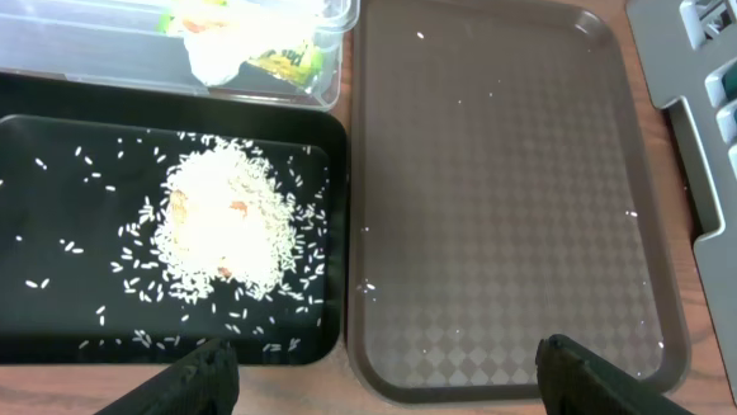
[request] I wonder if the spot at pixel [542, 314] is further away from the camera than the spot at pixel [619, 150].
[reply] no
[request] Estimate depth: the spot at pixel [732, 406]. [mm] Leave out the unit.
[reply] 349
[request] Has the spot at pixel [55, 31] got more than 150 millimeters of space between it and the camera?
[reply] yes
